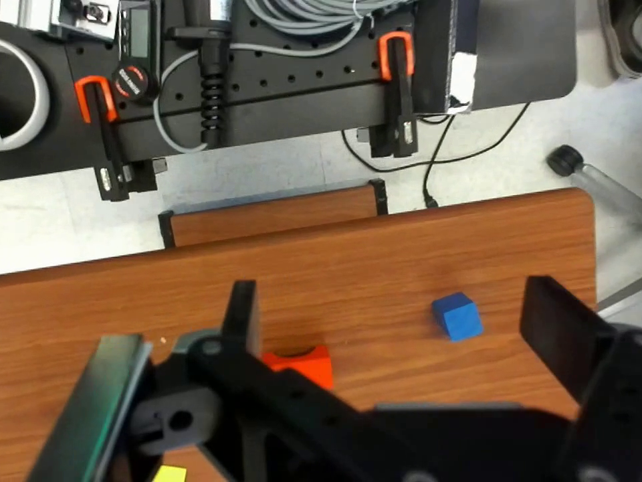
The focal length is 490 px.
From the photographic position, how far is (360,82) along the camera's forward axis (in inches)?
17.65

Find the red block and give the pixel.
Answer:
(313,366)

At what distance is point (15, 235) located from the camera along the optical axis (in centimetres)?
117.4

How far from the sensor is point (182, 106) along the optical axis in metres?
0.444

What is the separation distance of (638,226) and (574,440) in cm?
138.5

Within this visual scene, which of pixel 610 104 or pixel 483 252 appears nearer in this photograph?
pixel 483 252

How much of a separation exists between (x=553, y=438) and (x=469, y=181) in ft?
3.825

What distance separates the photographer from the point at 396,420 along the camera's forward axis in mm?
94

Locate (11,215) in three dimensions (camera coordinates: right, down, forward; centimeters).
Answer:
(-74.3, -6.0, 116.4)

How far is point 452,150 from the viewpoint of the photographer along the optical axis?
1.180 metres

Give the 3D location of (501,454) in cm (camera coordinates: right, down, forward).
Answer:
(3.1, 3.6, 8.4)

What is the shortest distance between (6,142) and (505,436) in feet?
1.549

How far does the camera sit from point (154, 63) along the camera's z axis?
16.81 inches

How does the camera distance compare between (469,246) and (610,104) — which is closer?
(469,246)

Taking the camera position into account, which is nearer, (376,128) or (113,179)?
(113,179)

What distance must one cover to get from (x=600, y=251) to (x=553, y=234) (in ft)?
3.053

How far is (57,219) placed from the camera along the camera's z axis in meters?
1.170

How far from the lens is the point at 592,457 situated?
7.4 cm
